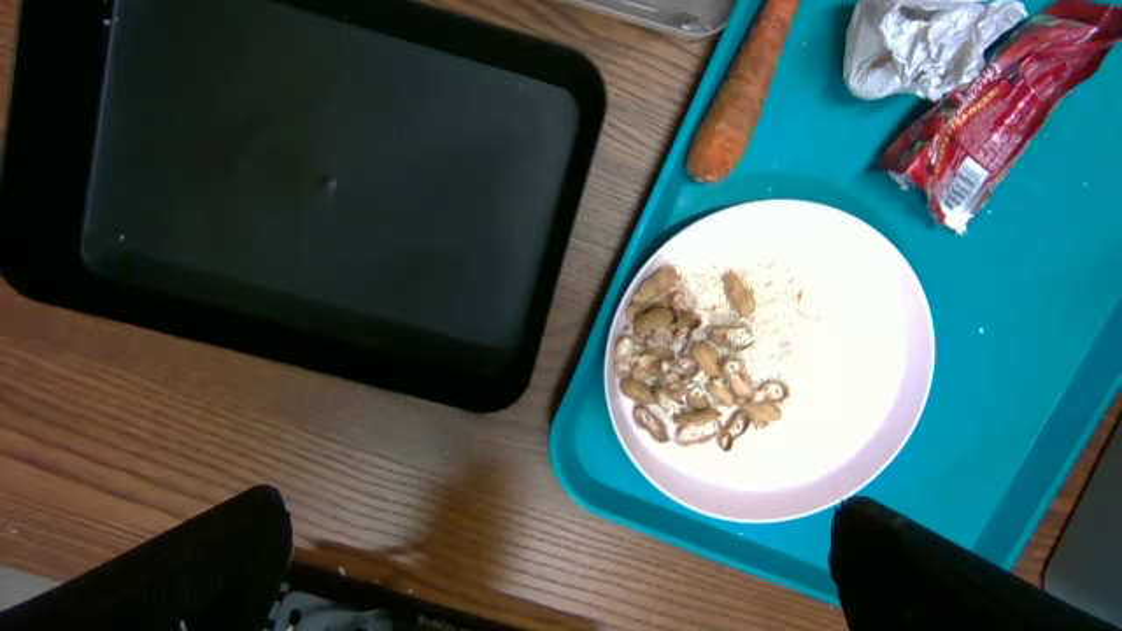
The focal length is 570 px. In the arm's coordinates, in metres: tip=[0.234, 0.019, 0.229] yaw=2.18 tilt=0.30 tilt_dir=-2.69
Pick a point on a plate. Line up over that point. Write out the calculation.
Plate: pixel (844, 330)
Going straight down, the gripper lands at: (540, 315)
Error right in the image ≈ 0.175 m
Error up in the image ≈ -0.008 m
Image right, in the arm's axes = (cos(yaw), sin(yaw)) = (cos(2.18), sin(2.18)) = (-0.572, 0.820)
Image up, in the arm's axes = (-sin(yaw), cos(yaw)) = (-0.820, -0.572)
Move = error right · image right + error up · image up = 0.175 · (-0.572, 0.820) + (-0.008) · (-0.820, -0.572) = (-0.094, 0.148) m
Goal = tip + move = (0.234, 0.019) + (-0.094, 0.148) = (0.140, 0.167) m
Length of the move = √((-0.094)² + 0.148²) = 0.175 m
Lined up to begin with (within 0.02 m)? 0.175 ≥ 0.02, so no
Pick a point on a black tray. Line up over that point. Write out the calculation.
Black tray: pixel (298, 163)
Going straight down, the gripper lands at: (540, 315)
Error right in the image ≈ -0.130 m
Error up in the image ≈ 0.081 m
Image right, in the arm's axes = (cos(yaw), sin(yaw)) = (cos(2.18), sin(2.18)) = (-0.572, 0.820)
Image up, in the arm's axes = (-sin(yaw), cos(yaw)) = (-0.820, -0.572)
Move = error right · image right + error up · image up = -0.130 · (-0.572, 0.820) + 0.081 · (-0.820, -0.572) = (0.008, -0.153) m
Goal = tip + move = (0.234, 0.019) + (0.008, -0.153) = (0.242, -0.134) m
Length of the move = √(0.008² + (-0.153)²) = 0.153 m
Lined up to begin with (within 0.02 m)? 0.153 ≥ 0.02, so no
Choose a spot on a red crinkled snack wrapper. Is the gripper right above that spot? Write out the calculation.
Red crinkled snack wrapper: pixel (952, 156)
Going straight down, the gripper lands at: (540, 315)
Error right in the image ≈ 0.211 m
Error up in the image ≈ 0.088 m
Image right, in the arm's axes = (cos(yaw), sin(yaw)) = (cos(2.18), sin(2.18)) = (-0.572, 0.820)
Image up, in the arm's axes = (-sin(yaw), cos(yaw)) = (-0.820, -0.572)
Move = error right · image right + error up · image up = 0.211 · (-0.572, 0.820) + 0.088 · (-0.820, -0.572) = (-0.193, 0.123) m
Goal = tip + move = (0.234, 0.019) + (-0.193, 0.123) = (0.041, 0.142) m
Length of the move = √((-0.193)² + 0.123²) = 0.229 m
Lined up (within 0.02 m)? 0.229 ≥ 0.02, so no
